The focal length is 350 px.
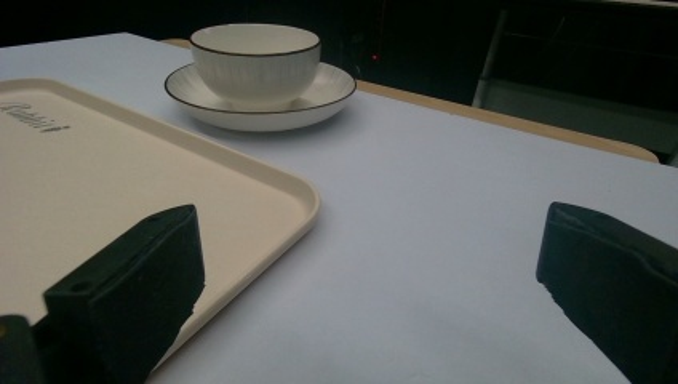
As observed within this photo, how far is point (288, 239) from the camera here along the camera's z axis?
182 mm

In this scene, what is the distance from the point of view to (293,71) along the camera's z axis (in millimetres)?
281

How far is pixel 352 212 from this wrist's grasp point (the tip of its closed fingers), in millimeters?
113

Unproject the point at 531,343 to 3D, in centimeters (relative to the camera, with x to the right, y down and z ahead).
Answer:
(8.5, 6.7, 15.3)

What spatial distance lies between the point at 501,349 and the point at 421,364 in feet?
0.12

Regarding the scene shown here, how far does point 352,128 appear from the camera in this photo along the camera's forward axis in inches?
12.98

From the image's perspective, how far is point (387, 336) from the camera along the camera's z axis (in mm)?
152

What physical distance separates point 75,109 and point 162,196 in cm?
18.4

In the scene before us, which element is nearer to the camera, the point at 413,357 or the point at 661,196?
the point at 413,357

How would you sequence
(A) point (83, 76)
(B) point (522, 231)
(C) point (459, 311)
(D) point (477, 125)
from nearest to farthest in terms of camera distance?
1. (C) point (459, 311)
2. (B) point (522, 231)
3. (D) point (477, 125)
4. (A) point (83, 76)

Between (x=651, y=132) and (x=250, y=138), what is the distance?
5.473 feet

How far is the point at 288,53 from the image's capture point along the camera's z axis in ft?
0.89

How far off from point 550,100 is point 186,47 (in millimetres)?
1513

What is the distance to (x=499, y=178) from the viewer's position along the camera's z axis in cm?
27.1

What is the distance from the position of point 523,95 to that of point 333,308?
171.3 cm

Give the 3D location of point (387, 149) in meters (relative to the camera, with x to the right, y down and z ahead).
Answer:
(0.042, -0.036, 0.300)

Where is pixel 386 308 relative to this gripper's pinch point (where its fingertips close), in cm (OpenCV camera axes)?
(1.4, 4.9, 5.2)

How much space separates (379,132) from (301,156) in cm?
8.7

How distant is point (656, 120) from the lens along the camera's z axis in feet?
4.32

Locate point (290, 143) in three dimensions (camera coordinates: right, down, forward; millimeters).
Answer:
(-41, -41, 297)

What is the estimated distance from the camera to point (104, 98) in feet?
1.05

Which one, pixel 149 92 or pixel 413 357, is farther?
pixel 149 92

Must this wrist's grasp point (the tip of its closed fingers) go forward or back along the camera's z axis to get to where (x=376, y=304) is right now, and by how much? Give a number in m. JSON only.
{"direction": "forward", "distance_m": 0.053}

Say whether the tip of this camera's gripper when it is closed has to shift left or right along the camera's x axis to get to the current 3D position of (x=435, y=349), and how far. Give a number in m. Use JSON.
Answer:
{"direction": "right", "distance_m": 0.033}

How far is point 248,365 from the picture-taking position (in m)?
0.14

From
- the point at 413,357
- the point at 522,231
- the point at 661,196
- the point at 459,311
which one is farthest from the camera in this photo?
the point at 661,196

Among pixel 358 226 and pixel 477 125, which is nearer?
pixel 358 226
